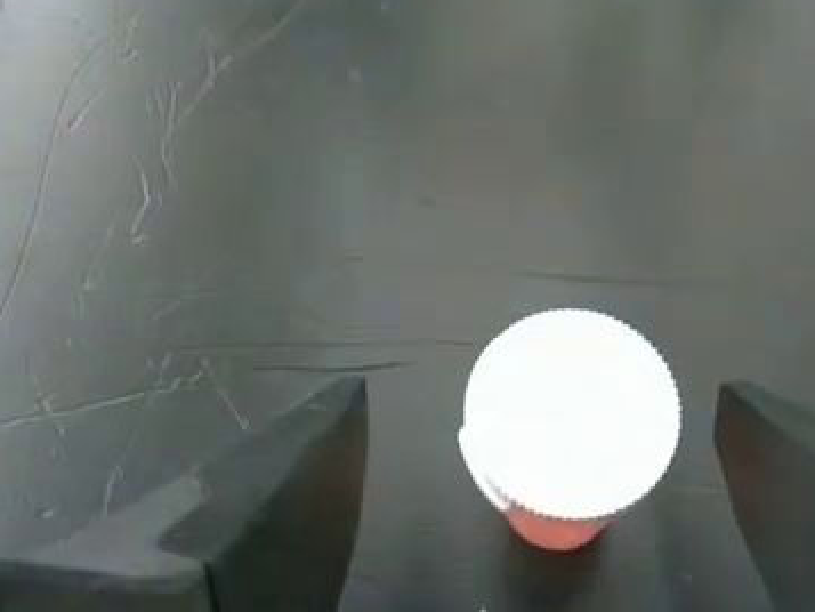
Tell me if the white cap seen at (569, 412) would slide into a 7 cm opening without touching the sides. yep
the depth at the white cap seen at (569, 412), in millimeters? 92 mm, roughly.
